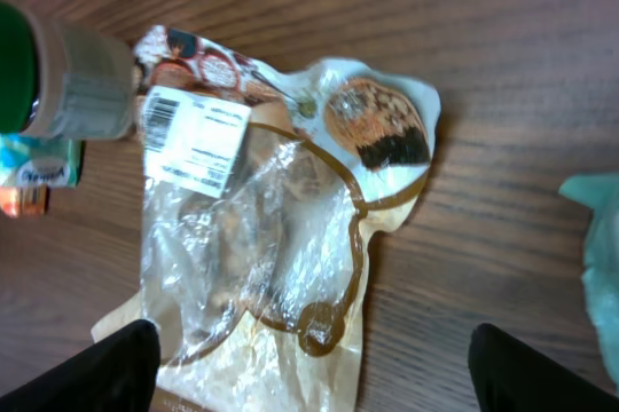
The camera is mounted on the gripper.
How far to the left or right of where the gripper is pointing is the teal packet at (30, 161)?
18.9 cm to the left
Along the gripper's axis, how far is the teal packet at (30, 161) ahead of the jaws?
15.8 cm
